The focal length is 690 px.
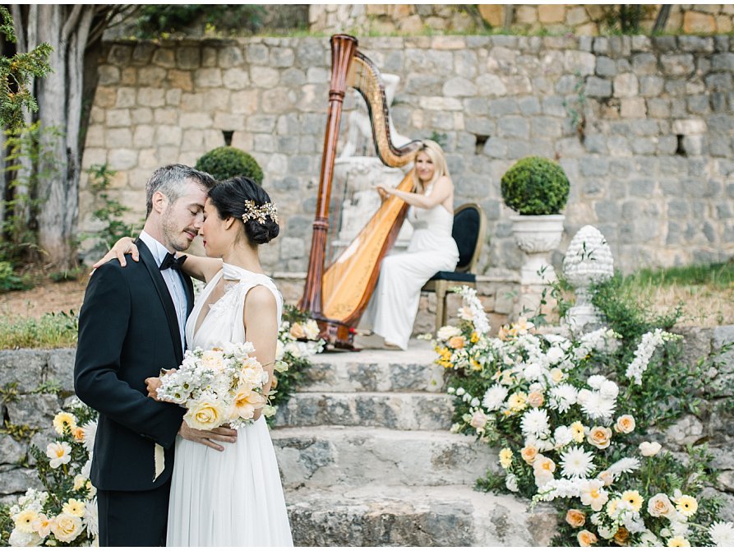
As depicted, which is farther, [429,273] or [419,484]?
[429,273]

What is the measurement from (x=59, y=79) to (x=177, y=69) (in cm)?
125

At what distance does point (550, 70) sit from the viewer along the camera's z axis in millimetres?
7101

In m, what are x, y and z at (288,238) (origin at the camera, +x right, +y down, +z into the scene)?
(-0.80, -0.38, 6.99)

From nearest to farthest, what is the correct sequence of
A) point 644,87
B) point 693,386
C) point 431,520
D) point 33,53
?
point 33,53 → point 431,520 → point 693,386 → point 644,87

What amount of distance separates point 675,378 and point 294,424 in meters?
1.96

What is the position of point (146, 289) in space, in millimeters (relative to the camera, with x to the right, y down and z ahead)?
(-633, 39, 1979)

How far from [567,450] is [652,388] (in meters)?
0.64

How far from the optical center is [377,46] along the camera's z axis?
704cm

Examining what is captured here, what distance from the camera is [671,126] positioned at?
7176mm

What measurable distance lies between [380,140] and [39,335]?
2370mm

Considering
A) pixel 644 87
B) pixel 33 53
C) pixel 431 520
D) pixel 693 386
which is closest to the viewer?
pixel 33 53

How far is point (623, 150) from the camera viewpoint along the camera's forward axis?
7.16m

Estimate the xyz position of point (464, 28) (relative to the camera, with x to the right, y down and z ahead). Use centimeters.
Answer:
(115, -291, 821)

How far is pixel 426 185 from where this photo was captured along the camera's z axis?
506 cm

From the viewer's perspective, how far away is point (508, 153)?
7.06 m

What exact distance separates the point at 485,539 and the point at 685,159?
5.55m

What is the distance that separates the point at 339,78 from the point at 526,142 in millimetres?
3488

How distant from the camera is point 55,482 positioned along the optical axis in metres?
3.27

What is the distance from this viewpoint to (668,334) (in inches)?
132

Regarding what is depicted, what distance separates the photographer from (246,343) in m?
1.87

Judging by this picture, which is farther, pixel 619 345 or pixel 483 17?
pixel 483 17
